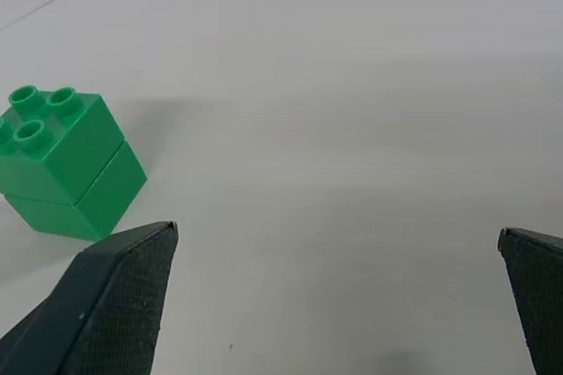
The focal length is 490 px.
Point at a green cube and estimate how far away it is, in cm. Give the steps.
Location: (57, 160)
Endpoints: (8, 99), (118, 220)
Apparent span = √((118 - 8)² + (220 - 99)²) = 164 px
True span ≈ 5.2 cm
Depth = focal length × true span / apparent span = 490 × 5.2 / 164 = 15.5 cm
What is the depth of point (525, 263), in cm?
9.2
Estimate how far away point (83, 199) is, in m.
0.159
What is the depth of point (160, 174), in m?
0.188
